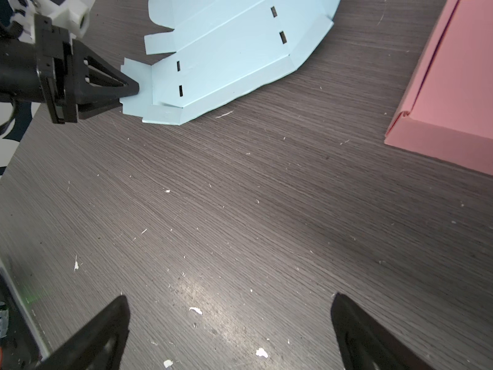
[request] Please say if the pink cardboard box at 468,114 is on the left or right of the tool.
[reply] Right
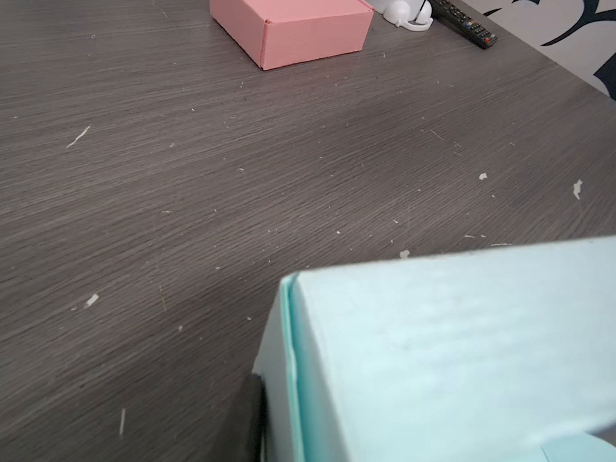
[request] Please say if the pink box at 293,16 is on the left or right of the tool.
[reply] Right
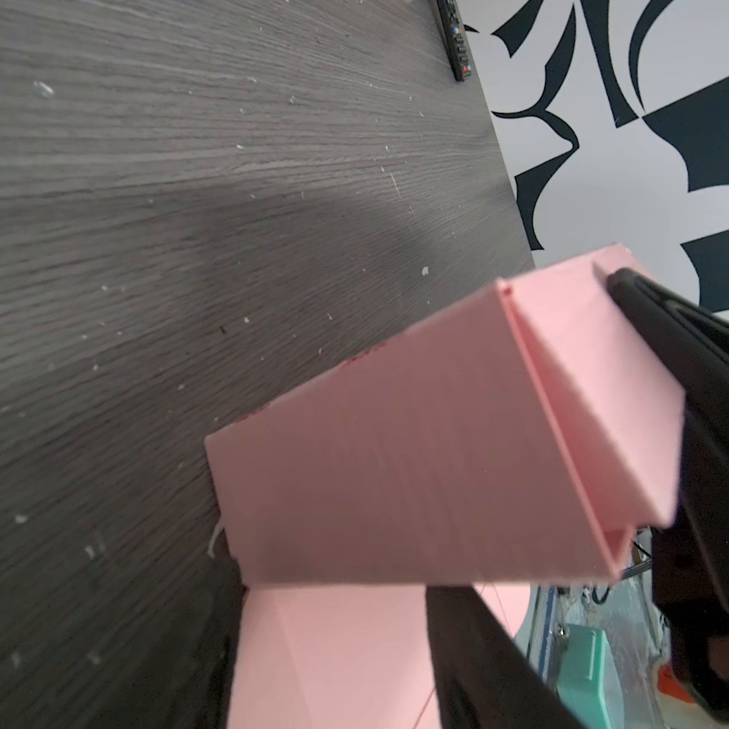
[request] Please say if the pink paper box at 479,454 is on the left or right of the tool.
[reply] Right
